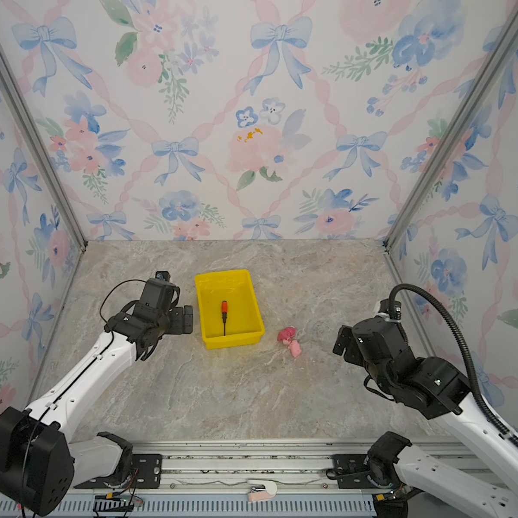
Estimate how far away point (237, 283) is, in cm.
107.6
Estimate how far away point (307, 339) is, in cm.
97.4
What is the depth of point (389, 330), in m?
0.522
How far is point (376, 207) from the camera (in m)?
1.138
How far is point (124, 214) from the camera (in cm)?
116.4
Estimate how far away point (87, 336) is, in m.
0.982
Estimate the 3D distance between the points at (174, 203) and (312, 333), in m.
0.633
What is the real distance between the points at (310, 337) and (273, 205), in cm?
47.2
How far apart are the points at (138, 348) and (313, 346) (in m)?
0.583
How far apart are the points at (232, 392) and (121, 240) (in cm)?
70.4
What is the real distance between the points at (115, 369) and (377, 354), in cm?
43.3
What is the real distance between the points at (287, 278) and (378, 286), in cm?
30.6
